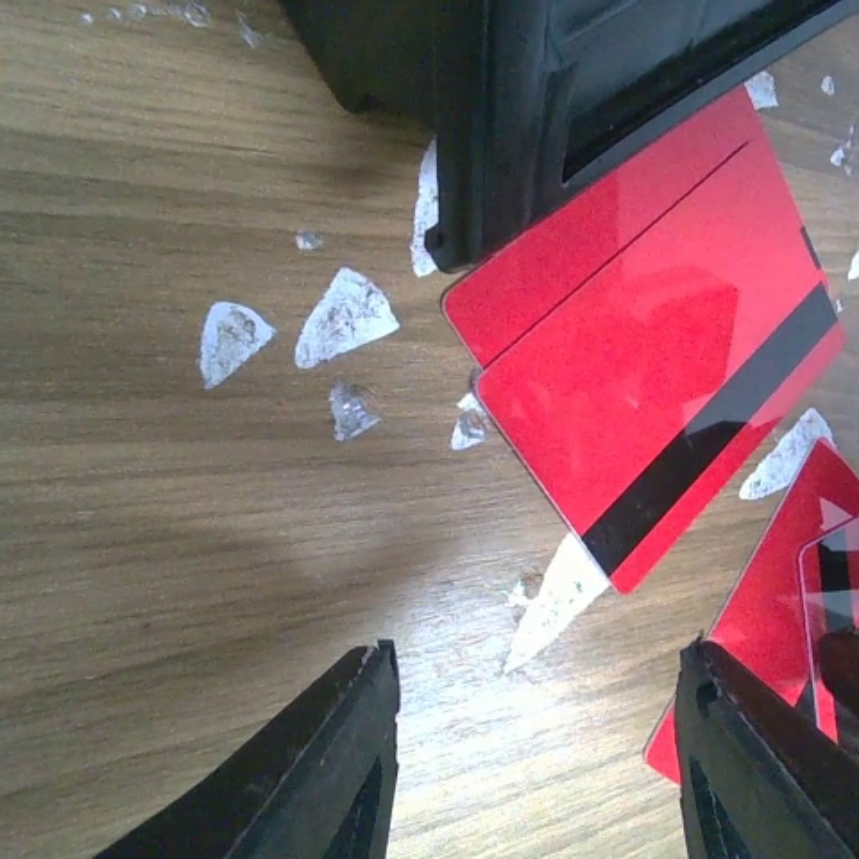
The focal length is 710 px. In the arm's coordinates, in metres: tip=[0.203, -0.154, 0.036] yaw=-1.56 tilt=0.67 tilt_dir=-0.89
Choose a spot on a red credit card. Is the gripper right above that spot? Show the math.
Red credit card: at (643, 392)
Where the gripper would land: (446, 631)
Error right in the image: about 0.042 m
Error up in the image: about 0.041 m
Image right, in the arm's axes = (cos(yaw), sin(yaw)) = (cos(-1.56), sin(-1.56)) = (0.011, -1.000)
Image up, in the arm's axes = (-sin(yaw), cos(yaw)) = (1.000, 0.011)
Move = error right * image right + error up * image up = 0.042 * (0.011, -1.000) + 0.041 * (1.000, 0.011) = (0.041, -0.042) m
New position = tip + move = (0.203, -0.154) + (0.041, -0.042) = (0.244, -0.196) m
Length of the move = sqrt(0.041^2 + (-0.042)^2) = 0.059 m
Lined up (within 0.02 m)? 0.059 >= 0.02, so no
